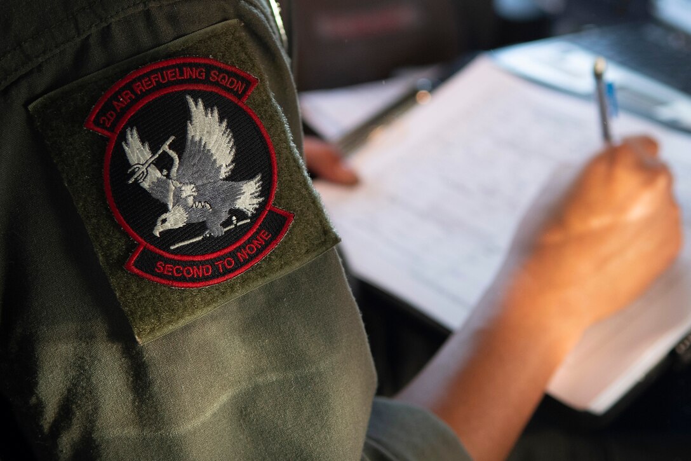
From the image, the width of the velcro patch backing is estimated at 103 millimeters.
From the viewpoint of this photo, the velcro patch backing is 395 millimeters away.
